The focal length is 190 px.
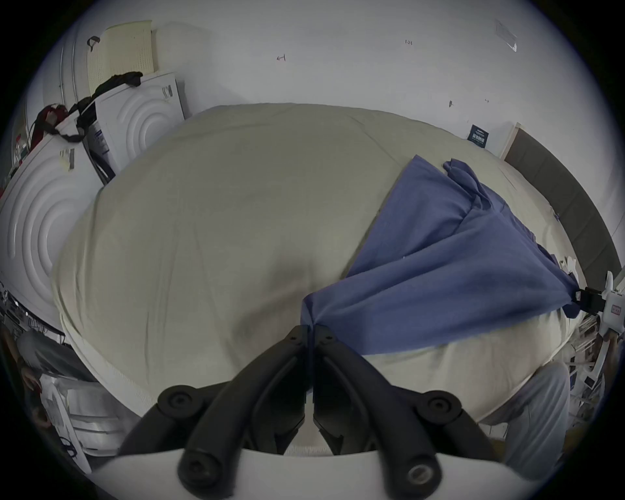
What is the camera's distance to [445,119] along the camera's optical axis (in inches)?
28.83

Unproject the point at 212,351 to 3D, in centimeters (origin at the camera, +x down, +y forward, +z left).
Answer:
(9.5, 14.1, 9.5)

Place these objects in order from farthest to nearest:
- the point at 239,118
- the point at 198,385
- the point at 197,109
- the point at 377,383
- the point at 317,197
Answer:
the point at 197,109 → the point at 239,118 → the point at 317,197 → the point at 198,385 → the point at 377,383

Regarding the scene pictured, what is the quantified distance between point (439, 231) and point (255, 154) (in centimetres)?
36.4

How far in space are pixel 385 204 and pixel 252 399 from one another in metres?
0.268

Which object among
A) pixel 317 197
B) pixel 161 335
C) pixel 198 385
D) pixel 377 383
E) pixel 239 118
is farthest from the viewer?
pixel 239 118

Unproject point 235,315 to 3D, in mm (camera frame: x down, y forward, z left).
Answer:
(63, 163, 75)

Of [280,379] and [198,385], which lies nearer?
[280,379]

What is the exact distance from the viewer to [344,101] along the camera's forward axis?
772 millimetres

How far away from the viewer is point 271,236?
0.217m

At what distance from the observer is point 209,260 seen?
0.643 ft

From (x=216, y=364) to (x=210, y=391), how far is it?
0.107m

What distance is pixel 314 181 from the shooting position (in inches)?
11.15

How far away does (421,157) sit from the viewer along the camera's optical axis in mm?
388

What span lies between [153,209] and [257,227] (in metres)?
0.224

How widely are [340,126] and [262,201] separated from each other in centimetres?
39.6

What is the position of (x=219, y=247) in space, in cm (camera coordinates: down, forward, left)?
(-0.5, 20.7, 11.4)

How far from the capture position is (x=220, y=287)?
7.03 inches

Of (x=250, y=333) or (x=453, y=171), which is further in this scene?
(x=453, y=171)

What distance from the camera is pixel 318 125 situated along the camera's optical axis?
1.502 feet

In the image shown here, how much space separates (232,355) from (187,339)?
5.4cm

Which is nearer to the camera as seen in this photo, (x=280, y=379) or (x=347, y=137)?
(x=280, y=379)

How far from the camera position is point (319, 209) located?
24.6 centimetres
